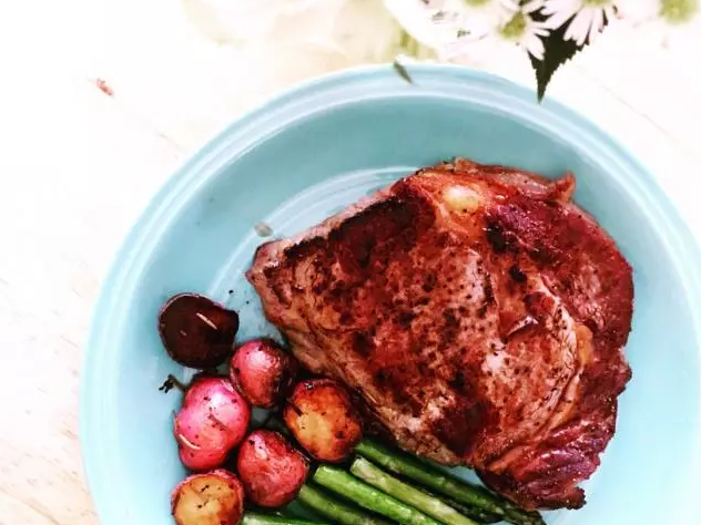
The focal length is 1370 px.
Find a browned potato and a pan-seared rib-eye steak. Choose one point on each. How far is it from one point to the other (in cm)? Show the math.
Browned potato: at (323, 419), depth ≈ 58.0 cm
Pan-seared rib-eye steak: at (468, 322), depth ≈ 56.0 cm
Gap in the image plane ≈ 7.3 cm
Depth gap = 58.0 - 56.0 = 2.0 cm
Distance = √(gap in the image plane² + depth gap²) = √(7.3² + 2.0²) = 7.6 cm
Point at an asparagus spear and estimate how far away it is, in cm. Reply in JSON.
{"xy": [451, 485], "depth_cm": 59.9}
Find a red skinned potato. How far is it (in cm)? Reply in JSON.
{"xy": [210, 423], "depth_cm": 58.3}
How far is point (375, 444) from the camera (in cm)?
59.8
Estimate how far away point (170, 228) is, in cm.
57.9
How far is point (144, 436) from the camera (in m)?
0.595
